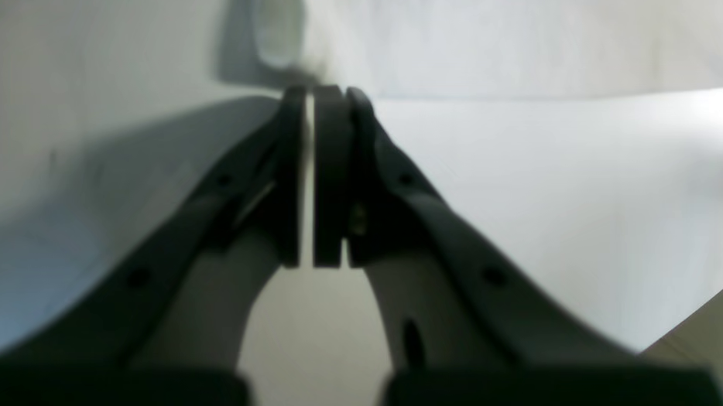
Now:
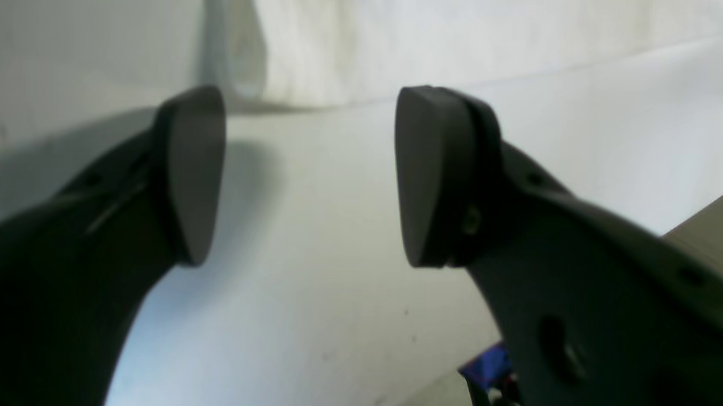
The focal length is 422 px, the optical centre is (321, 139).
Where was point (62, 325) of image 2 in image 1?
on the gripper
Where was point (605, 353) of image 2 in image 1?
on the gripper
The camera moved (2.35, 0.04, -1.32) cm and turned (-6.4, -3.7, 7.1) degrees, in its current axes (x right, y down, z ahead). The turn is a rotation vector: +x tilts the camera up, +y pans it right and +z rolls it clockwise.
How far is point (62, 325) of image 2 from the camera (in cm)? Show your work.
Match in image 1: it moves with the camera, so can't triangulate
Estimated depth ~ 6.2 cm
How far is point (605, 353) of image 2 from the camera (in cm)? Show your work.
Match in image 1: it moves with the camera, so can't triangulate
Estimated depth ~ 6.0 cm
